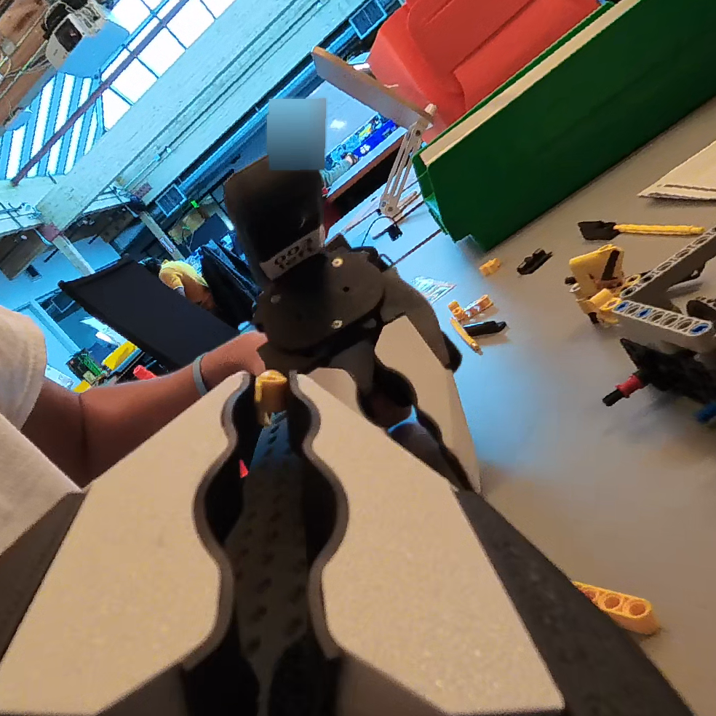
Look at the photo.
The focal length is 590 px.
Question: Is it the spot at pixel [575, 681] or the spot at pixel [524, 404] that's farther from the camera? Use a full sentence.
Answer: Given the spot at pixel [575, 681] and the spot at pixel [524, 404], the farther one from the lens is the spot at pixel [524, 404].

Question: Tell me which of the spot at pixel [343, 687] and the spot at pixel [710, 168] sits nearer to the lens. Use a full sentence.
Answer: Of the spot at pixel [710, 168] and the spot at pixel [343, 687], the one nearer the lens is the spot at pixel [343, 687].

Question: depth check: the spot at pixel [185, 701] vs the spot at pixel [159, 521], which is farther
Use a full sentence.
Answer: Of the spot at pixel [185, 701] and the spot at pixel [159, 521], the more distant from the viewpoint is the spot at pixel [159, 521].

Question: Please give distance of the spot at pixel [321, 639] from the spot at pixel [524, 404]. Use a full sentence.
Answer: The 3D distance between the spot at pixel [321, 639] and the spot at pixel [524, 404] comes to 27.8 centimeters.

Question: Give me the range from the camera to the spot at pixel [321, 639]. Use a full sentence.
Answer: In this image, the depth of the spot at pixel [321, 639] is roughly 6.7 centimeters.

